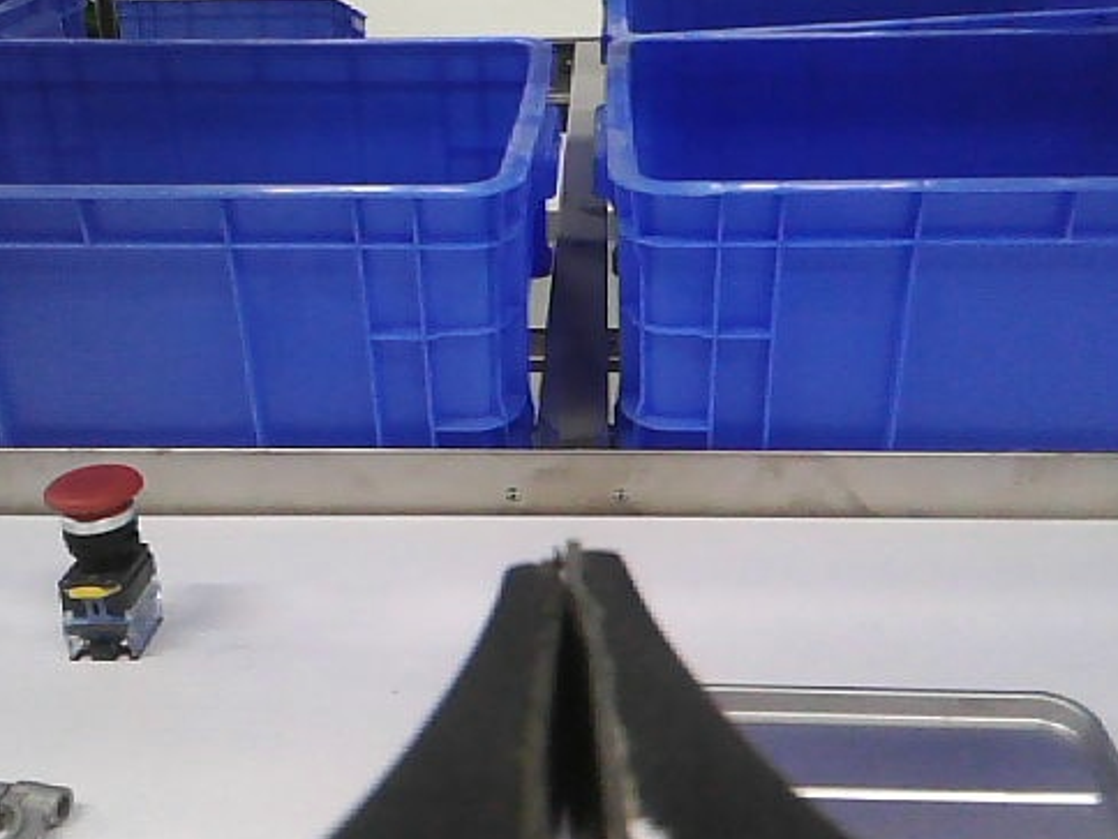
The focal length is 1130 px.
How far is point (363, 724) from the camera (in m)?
0.44
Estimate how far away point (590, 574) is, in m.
0.11
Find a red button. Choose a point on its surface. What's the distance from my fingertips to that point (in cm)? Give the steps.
Where the fingertips would meet: at (574, 644), depth ≈ 11.7 cm
Red button: at (102, 491), depth ≈ 46.6 cm
Forward = object depth − fingertip depth = 46.6 − 11.7 = 34.9 cm
Right of the fingertips ≈ -18.3 cm
Down from the fingertips ≈ 3.3 cm
Straight-line distance = √(forward² + right² + down²) = √(34.9² + (-18.3)² + 3.3²) = 39.5 cm
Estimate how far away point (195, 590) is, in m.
0.53
